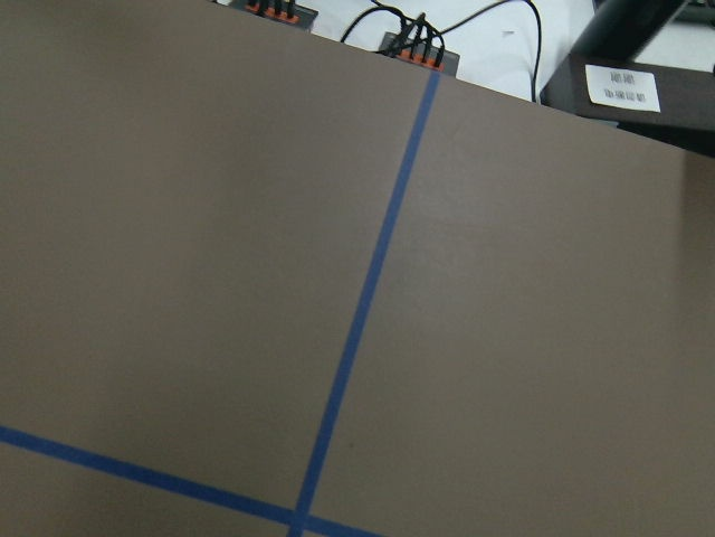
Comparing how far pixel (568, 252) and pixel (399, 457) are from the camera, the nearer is pixel (399, 457).
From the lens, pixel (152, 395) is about 36.8 cm away.
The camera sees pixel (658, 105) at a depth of 55.0 cm.
